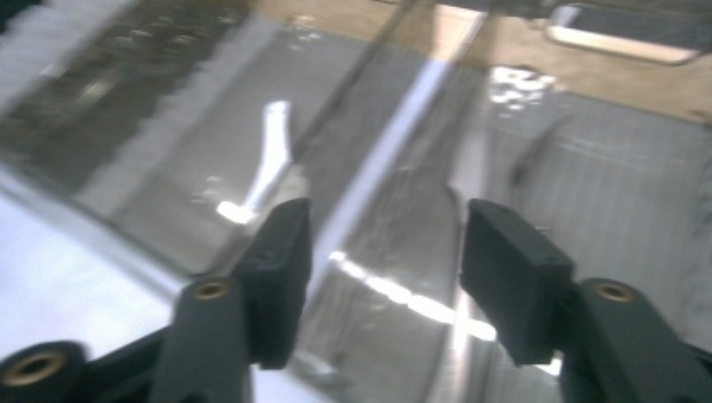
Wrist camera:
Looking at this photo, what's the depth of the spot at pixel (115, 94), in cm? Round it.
34 cm
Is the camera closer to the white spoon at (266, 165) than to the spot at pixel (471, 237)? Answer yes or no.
No
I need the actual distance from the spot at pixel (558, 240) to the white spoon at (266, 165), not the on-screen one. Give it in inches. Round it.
8 in
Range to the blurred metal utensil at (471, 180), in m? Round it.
0.24 m
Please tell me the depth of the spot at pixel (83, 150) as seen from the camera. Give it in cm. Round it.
30 cm
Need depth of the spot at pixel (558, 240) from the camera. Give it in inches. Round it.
8 in
